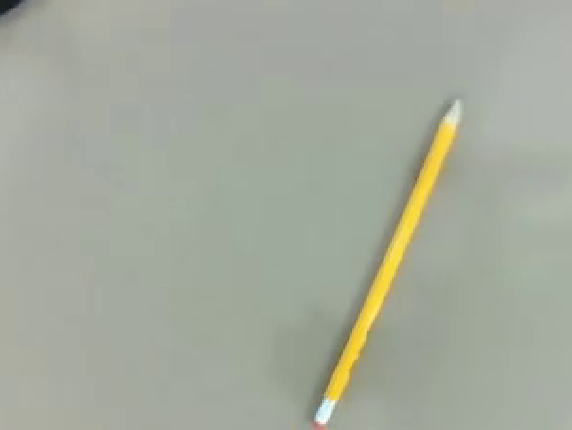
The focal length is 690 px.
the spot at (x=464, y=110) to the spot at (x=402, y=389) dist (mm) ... 147
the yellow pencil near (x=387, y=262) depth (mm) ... 336
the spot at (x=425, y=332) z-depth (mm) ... 345
